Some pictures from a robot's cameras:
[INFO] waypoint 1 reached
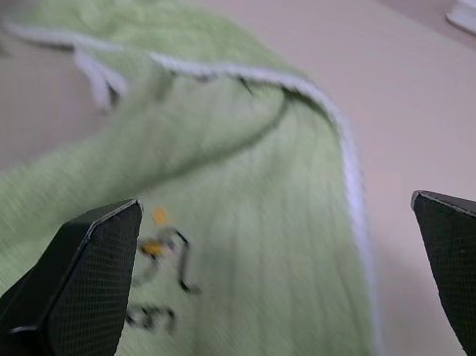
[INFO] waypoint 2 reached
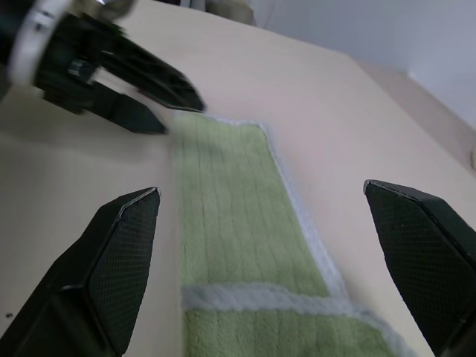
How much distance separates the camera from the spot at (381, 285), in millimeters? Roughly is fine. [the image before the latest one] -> 164 mm
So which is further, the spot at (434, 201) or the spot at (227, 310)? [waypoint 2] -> the spot at (227, 310)
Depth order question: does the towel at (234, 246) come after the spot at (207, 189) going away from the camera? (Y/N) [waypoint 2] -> N
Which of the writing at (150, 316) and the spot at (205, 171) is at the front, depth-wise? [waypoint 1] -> the writing at (150, 316)
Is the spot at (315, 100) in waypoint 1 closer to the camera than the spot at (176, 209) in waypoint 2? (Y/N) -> N
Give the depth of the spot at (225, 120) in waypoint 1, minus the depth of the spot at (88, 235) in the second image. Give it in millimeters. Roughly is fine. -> 164 mm
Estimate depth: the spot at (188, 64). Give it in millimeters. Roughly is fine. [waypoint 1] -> 264 mm
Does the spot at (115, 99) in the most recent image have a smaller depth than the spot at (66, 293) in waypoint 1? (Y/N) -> N
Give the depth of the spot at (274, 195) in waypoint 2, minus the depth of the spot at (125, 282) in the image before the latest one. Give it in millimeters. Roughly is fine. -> 153 mm
